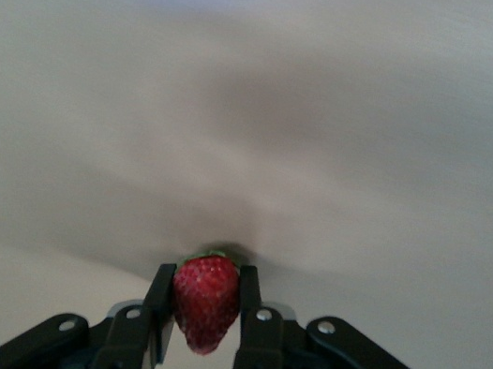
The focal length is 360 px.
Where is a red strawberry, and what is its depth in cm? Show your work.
Location: (207, 280)
Endpoints: (206, 256), (206, 354)
Span in the image = 354 - 256 = 98 px
True span ≈ 3.5 cm
Depth = focal length × true span / span in the image = 360 × 3.5 / 98 = 12.9 cm
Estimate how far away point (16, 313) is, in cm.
18.9
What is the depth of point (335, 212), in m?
0.142
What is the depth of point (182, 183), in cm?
14.7
